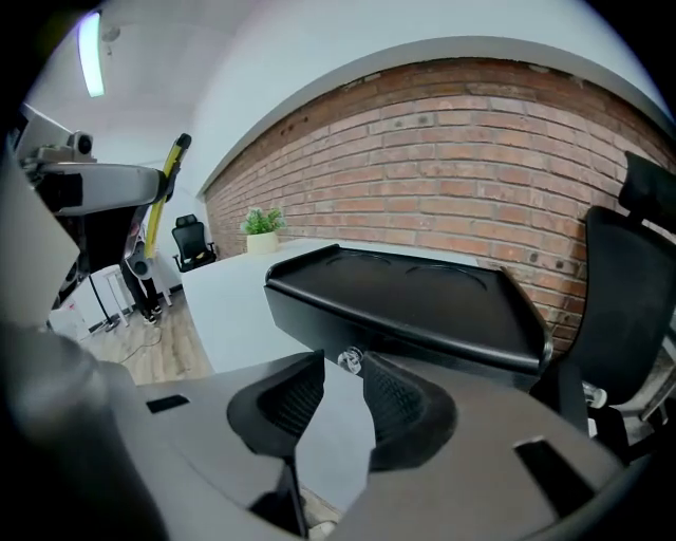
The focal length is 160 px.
By how much does the camera's distance to the spot at pixel [262, 163] exceed its distance to the spot at pixel [355, 223]? Use centimeters.
27.6 cm.
Now find how far the spot at pixel [264, 168] is from the spot at pixel [262, 163]. Use centimeters.
5.4 cm.
Okay, the spot at pixel [394, 135] versus the spot at pixel [264, 168]: which one's closer to the camera?
The spot at pixel [394, 135].
Distance between the spot at pixel [394, 135] and the spot at pixel [267, 222] please
Use centimeters.
61.8 cm.
Given 5.1 cm, is the spot at pixel [424, 303] nearer the camera than that?
No.
If you stretched a string from the spot at pixel [211, 293] straight to the spot at pixel [424, 303], how long would it be? Use centimeters.
43.7 cm.
